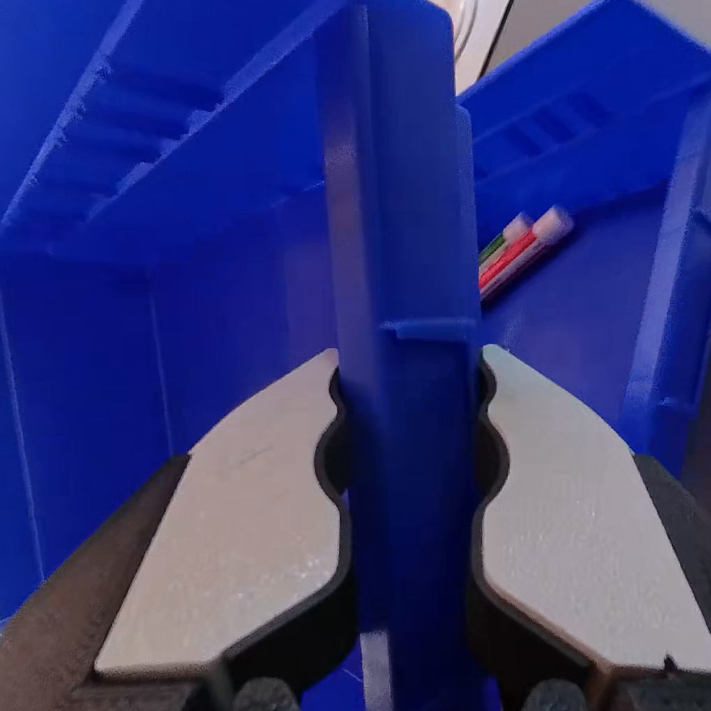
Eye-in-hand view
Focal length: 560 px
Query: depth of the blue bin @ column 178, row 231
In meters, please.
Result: I'd estimate 0.276 meters.
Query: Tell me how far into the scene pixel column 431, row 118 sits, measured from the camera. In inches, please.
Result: Around 4.5 inches.
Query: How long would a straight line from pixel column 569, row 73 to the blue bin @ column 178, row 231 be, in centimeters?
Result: 18.8 centimeters or so.
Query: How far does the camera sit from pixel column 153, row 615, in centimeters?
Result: I'd say 6.9 centimeters.
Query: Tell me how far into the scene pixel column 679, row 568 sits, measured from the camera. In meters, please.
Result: 0.068 meters, roughly.
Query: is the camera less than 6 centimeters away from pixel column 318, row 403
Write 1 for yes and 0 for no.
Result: 0
